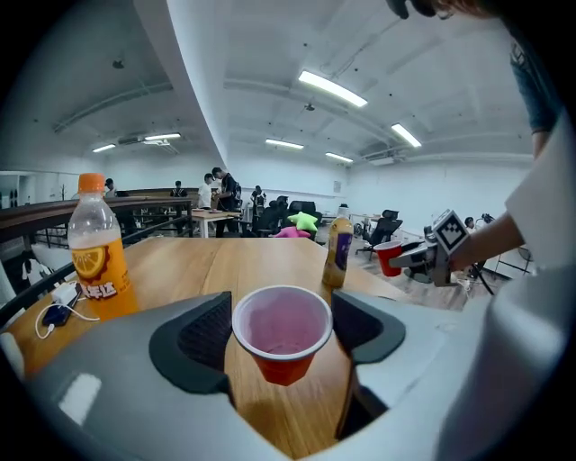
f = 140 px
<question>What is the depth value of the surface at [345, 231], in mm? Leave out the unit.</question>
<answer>332</answer>
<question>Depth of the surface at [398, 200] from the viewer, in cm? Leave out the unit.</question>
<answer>406.5</answer>
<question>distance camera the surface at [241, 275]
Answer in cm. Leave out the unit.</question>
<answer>39.0</answer>
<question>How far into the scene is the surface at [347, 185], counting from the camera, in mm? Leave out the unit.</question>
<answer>6424</answer>
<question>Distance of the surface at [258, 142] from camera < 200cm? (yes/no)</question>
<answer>no</answer>
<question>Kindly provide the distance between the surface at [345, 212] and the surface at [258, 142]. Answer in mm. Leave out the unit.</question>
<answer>5596</answer>
